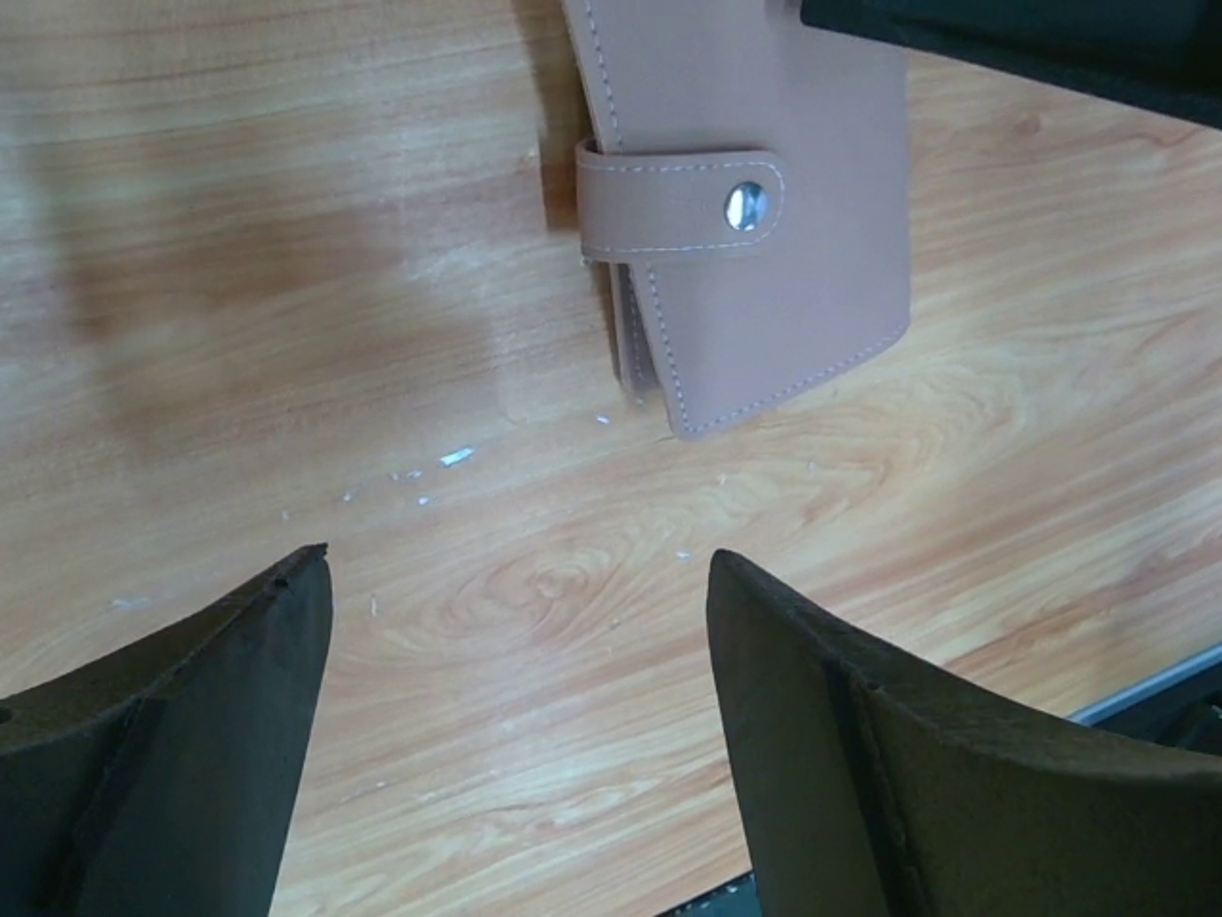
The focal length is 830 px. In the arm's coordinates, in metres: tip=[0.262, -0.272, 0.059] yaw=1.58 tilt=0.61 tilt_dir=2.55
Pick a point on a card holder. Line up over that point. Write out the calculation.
Card holder: pixel (743, 161)
Where the gripper would land: (436, 459)
Offset right in the image ≈ 0.059 m
Offset up in the image ≈ 0.066 m
Image right, in the arm's axes = (cos(yaw), sin(yaw)) = (cos(1.58), sin(1.58)) = (-0.009, 1.000)
Image up, in the arm's axes = (-sin(yaw), cos(yaw)) = (-1.000, -0.009)
Move = offset right * image right + offset up * image up = 0.059 * (-0.009, 1.000) + 0.066 * (-1.000, -0.009) = (-0.067, 0.058) m
Target = tip + move = (0.262, -0.272) + (-0.067, 0.058) = (0.195, -0.214) m
Distance to move = sqrt((-0.067)^2 + 0.058^2) = 0.089 m
Lined up already (within 0.02 m)? 0.089 >= 0.02, so no
